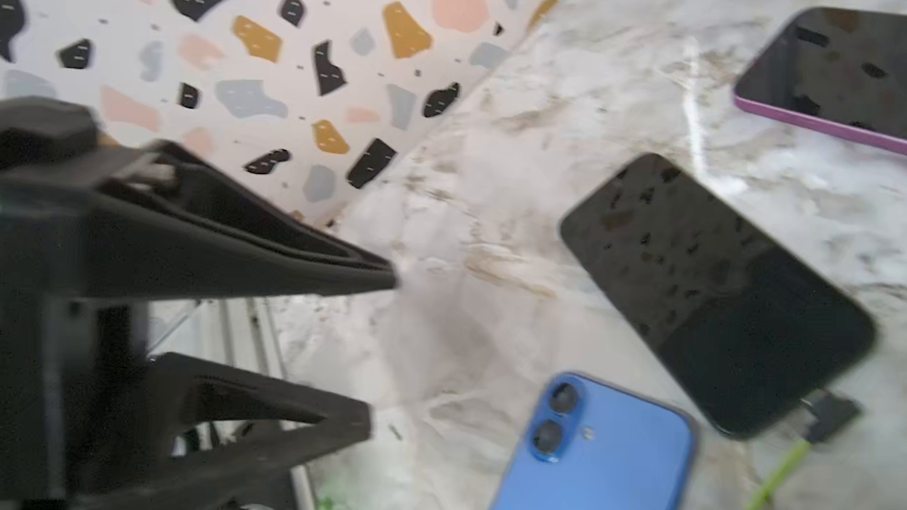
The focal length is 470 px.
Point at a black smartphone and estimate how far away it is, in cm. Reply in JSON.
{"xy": [749, 327], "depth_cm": 20.0}
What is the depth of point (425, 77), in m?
0.49
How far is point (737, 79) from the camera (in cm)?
27.0
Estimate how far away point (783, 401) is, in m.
0.18
